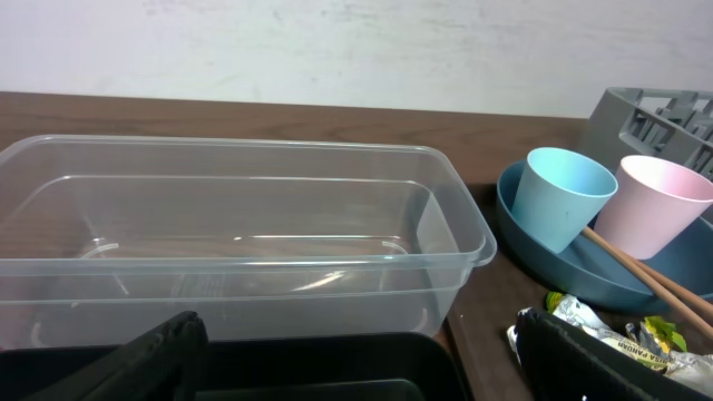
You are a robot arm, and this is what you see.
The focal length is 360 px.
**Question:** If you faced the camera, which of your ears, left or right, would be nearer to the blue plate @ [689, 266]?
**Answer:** left

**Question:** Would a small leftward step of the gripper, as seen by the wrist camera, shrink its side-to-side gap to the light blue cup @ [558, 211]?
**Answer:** no

